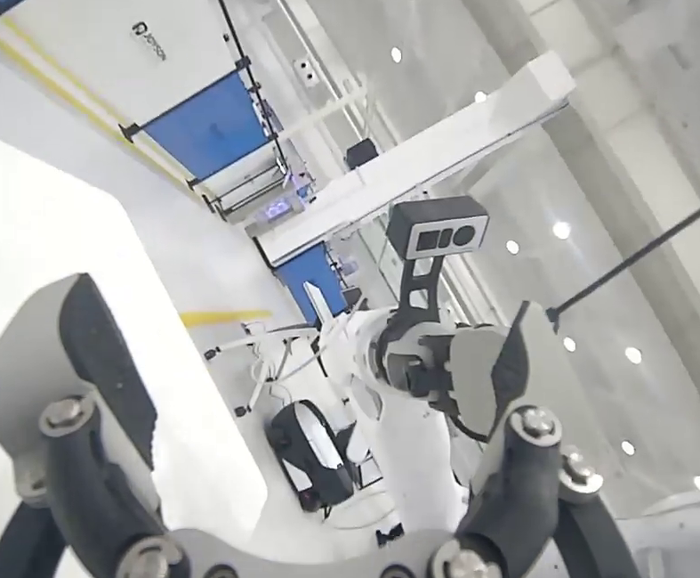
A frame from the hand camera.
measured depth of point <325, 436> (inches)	114.6
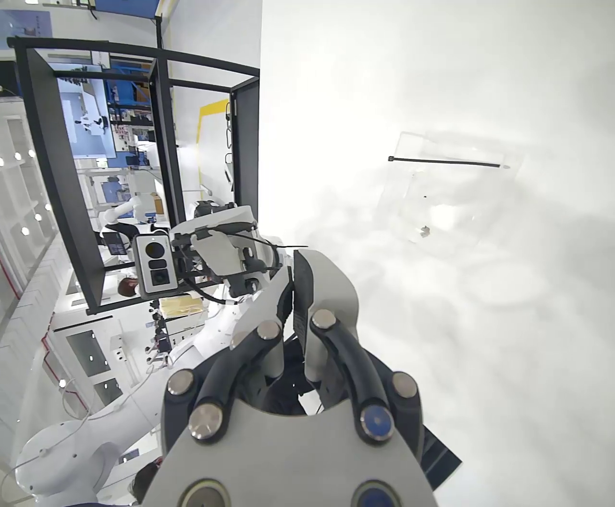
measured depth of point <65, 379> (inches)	147.8
